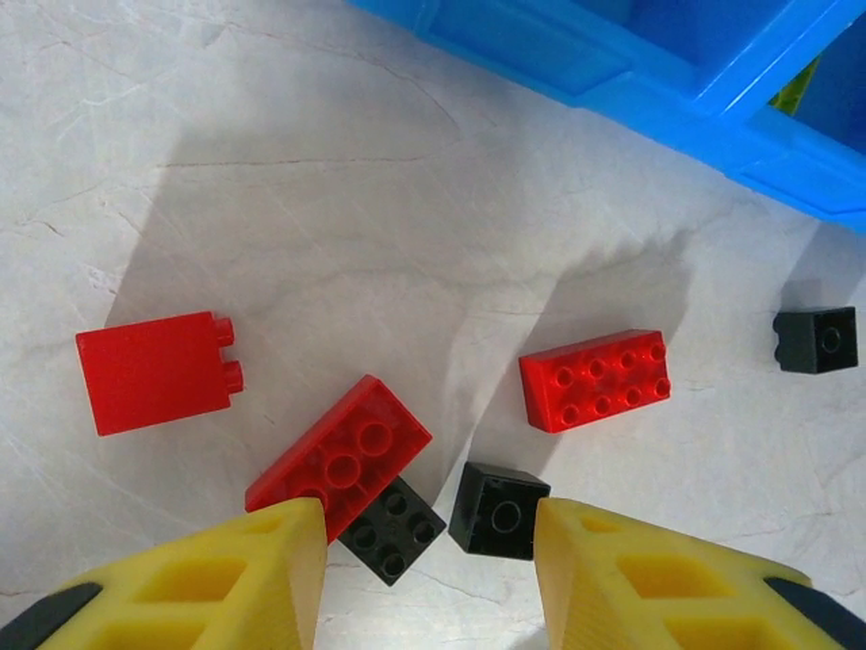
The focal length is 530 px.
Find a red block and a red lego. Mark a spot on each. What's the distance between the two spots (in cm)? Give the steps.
Red block: pixel (157, 371), depth ≈ 16.1 cm
Red lego: pixel (361, 443), depth ≈ 19.5 cm
Difference across the image ≈ 6.5 cm
Depth difference = 19.5 - 16.1 = 3.4 cm
Straight-line distance = √(difference across the image² + depth difference²) = √(6.5² + 3.4²) = 7.3 cm
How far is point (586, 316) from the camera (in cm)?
24.7
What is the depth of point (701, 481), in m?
0.272
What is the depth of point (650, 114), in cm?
20.5
